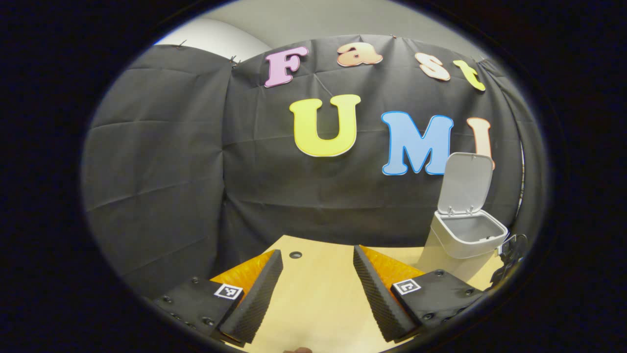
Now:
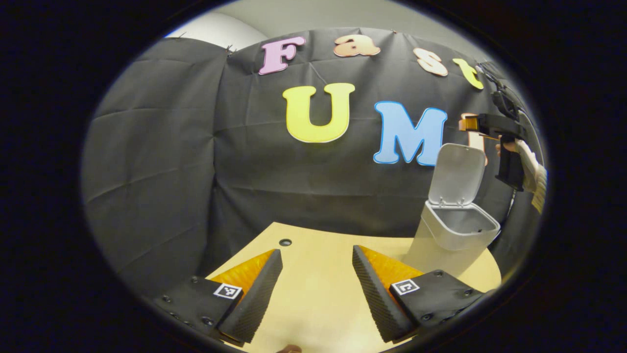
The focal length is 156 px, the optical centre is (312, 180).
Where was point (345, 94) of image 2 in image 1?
[351, 106]
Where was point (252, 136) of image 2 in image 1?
[261, 150]
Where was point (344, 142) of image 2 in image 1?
[352, 155]
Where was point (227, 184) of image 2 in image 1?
[236, 198]
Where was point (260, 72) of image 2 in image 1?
[266, 85]
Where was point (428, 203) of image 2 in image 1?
[437, 213]
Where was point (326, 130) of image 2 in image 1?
[334, 144]
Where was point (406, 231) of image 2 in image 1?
[416, 241]
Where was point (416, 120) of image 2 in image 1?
[423, 129]
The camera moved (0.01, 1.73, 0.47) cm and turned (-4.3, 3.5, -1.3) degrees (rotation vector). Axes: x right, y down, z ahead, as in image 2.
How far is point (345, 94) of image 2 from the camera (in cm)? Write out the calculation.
Match in image 1: (351, 106)
Lens distortion: too large to triangulate
Depth by eye: about 62.0 cm
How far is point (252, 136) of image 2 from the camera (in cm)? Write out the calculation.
Match in image 1: (261, 150)
Lens distortion: too large to triangulate
Depth by eye: about 78.2 cm
